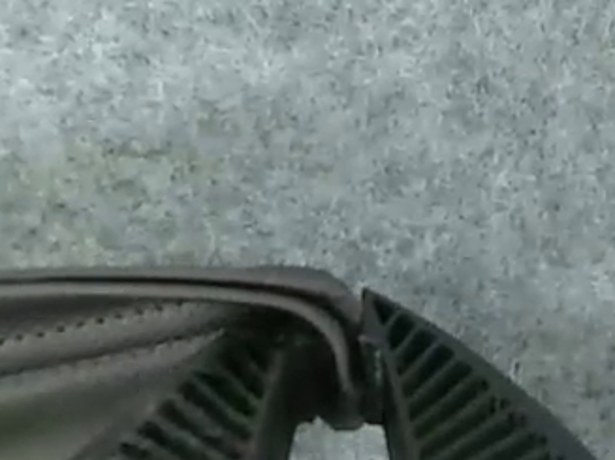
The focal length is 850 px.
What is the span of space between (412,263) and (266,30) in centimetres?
4.9

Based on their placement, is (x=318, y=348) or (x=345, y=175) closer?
(x=318, y=348)

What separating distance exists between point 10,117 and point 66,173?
0.014 metres

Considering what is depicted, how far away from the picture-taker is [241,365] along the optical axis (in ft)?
0.396

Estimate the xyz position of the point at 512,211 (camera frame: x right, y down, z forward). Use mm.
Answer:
(37, -3, 152)

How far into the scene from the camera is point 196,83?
6.01 inches

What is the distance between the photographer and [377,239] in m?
0.152

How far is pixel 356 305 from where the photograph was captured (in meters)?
0.132

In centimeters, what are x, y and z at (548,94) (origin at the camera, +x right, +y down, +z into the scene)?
(4.4, -2.5, 15.4)

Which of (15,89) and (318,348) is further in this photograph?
(15,89)

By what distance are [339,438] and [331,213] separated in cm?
3.9

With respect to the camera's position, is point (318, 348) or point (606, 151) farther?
point (606, 151)

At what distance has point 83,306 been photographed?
14.1 cm

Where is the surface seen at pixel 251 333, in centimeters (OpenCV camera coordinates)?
(-0.8, 1.5, 12.8)

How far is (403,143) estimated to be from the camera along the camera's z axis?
0.501ft

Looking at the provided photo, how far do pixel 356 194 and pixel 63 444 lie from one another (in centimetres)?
6.2

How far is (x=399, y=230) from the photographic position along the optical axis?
0.498ft

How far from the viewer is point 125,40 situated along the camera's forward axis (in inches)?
6.02

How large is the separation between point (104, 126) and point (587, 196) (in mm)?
87

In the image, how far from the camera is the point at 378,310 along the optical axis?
5.10 inches
